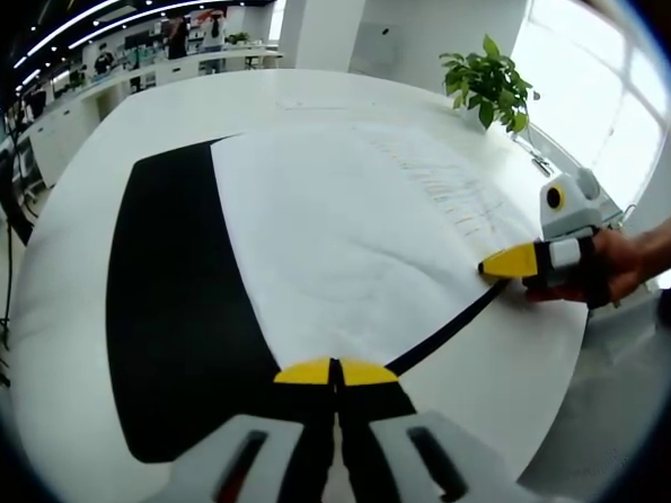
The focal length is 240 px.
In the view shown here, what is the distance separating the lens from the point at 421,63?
2.029 m

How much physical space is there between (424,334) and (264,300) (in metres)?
0.104

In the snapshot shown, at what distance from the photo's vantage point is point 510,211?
0.264 meters

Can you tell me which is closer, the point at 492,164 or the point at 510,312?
the point at 510,312

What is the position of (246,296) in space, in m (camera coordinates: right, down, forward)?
(-0.056, 0.028, 0.140)

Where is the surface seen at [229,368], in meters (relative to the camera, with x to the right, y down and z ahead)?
(-0.058, 0.064, 0.110)

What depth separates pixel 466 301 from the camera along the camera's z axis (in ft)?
0.519

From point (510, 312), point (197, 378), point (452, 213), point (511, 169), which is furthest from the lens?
point (511, 169)

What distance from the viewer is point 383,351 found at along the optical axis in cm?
13.0

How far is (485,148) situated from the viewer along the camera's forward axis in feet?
1.655

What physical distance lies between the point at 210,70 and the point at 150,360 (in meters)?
4.892

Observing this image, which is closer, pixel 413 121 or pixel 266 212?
pixel 266 212

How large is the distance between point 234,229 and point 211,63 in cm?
479.8

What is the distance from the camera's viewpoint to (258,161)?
0.234 m

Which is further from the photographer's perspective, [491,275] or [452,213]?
[452,213]

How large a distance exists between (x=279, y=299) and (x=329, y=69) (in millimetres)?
3116

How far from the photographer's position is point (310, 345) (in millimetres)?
125

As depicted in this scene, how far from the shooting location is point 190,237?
0.159m

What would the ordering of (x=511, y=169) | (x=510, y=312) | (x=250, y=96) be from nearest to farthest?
(x=510, y=312) < (x=250, y=96) < (x=511, y=169)

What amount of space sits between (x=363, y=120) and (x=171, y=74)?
6.782ft

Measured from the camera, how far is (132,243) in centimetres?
14.3

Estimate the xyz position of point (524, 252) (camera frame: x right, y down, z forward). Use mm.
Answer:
(150, 1, 144)

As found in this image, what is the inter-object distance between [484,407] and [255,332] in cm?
16.2
